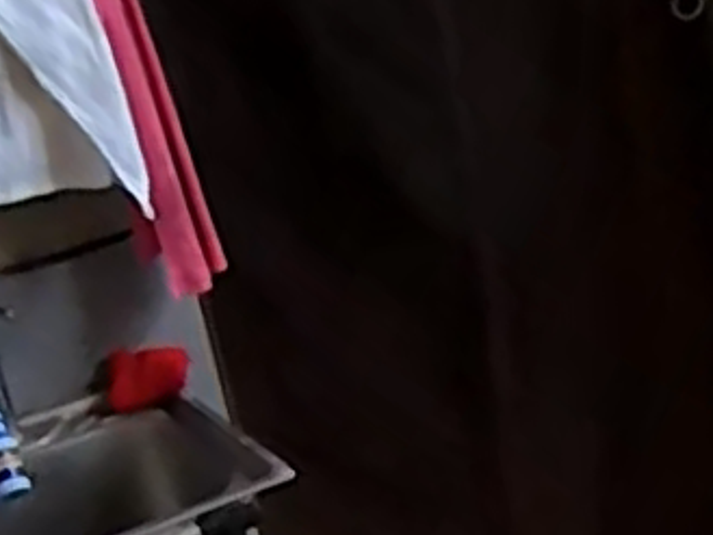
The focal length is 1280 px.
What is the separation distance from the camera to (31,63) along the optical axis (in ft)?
4.429

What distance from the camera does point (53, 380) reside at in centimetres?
162.9

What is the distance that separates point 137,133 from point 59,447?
0.388 m

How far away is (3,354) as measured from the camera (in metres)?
1.540

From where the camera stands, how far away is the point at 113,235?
162.5 centimetres

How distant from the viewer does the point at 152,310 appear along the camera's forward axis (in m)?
1.606

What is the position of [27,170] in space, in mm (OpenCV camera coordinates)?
(-373, -109, 1447)

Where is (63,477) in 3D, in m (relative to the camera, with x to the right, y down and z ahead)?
(-0.346, 0.247, 1.479)

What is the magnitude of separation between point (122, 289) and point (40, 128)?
28.9 cm

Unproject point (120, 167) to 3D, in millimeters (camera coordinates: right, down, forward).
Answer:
(-263, -110, 1429)

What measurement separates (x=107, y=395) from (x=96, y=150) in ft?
1.189

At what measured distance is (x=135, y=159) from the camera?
57.68 inches

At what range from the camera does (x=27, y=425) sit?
155.8 cm

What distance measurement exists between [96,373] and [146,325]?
90mm

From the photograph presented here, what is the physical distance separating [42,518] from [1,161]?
0.421m

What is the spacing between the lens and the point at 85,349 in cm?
164.6

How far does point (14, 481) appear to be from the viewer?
1315 millimetres
